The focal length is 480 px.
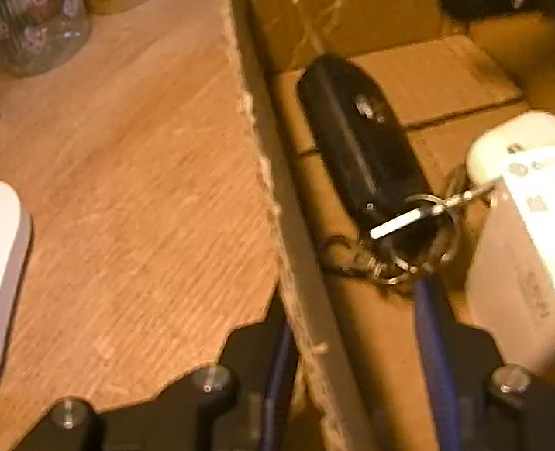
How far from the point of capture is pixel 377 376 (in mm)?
130

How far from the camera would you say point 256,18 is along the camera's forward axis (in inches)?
7.49

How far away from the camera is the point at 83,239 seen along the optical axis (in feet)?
0.576

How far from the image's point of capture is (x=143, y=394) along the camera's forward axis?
137 millimetres

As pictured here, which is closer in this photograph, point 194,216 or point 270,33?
point 194,216

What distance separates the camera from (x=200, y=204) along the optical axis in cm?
17.9

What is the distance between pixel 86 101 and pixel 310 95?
135 millimetres

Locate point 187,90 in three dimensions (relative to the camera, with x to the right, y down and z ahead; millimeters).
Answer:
(-45, -64, 223)

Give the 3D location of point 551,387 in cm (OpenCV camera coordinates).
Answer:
(4.7, 3.1, 7.2)

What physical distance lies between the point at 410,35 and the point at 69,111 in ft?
0.579

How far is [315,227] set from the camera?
0.530ft

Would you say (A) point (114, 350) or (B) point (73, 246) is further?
(B) point (73, 246)

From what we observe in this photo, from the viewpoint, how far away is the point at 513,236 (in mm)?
94

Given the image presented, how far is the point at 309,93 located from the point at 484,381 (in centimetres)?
11.2

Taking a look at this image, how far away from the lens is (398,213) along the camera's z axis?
129 millimetres

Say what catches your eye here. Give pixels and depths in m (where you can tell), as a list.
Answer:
- open cardboard box (274, 152)
- black car key (359, 144): 0.140 m

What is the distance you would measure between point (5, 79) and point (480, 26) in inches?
10.98

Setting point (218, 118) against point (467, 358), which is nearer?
point (467, 358)
